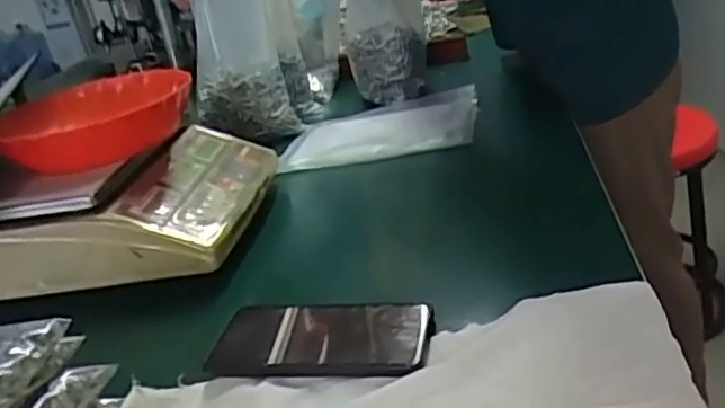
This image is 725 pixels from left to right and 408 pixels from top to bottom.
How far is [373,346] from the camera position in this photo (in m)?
0.502

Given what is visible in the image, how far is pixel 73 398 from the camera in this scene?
1.538 ft

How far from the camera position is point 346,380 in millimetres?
490

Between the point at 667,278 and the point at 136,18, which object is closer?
the point at 667,278

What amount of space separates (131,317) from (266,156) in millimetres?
258

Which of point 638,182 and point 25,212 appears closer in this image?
point 25,212

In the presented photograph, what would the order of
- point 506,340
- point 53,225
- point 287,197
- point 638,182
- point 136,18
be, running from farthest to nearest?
point 136,18
point 638,182
point 287,197
point 53,225
point 506,340

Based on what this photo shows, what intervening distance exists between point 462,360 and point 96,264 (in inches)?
14.68

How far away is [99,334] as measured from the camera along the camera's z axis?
0.706m

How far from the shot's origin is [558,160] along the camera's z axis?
975 mm

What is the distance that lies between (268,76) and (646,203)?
580 mm

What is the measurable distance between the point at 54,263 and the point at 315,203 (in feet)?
1.134

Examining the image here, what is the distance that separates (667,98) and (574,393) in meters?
0.632

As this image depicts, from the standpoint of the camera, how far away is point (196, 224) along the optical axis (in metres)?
0.691

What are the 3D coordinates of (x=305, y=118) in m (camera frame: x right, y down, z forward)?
(-0.087, -0.130, 1.093)

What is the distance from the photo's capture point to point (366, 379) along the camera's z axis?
487 millimetres

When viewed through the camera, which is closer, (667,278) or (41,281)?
(41,281)

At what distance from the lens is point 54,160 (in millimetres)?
721

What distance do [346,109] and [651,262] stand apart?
0.549m

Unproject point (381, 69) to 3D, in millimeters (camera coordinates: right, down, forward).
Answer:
(28, -200, 1053)

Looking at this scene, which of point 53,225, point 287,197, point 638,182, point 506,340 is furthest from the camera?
point 638,182

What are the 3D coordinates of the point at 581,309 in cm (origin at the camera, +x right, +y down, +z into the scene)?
(15.7, 7.6, 49.7)

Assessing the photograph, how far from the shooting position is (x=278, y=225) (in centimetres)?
91.2
